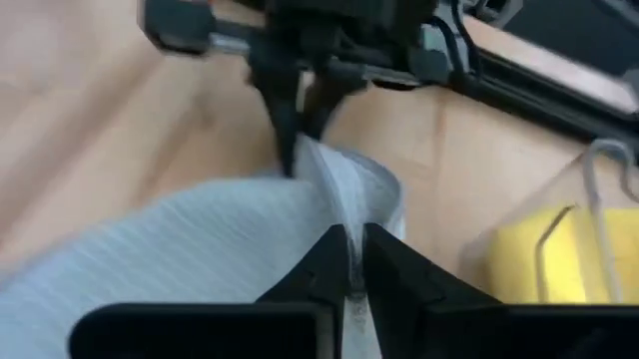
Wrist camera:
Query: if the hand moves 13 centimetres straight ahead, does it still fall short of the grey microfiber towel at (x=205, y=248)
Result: no
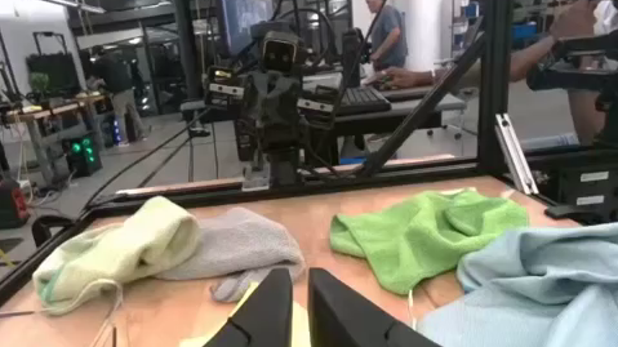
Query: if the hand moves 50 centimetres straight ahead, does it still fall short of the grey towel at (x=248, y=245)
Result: no
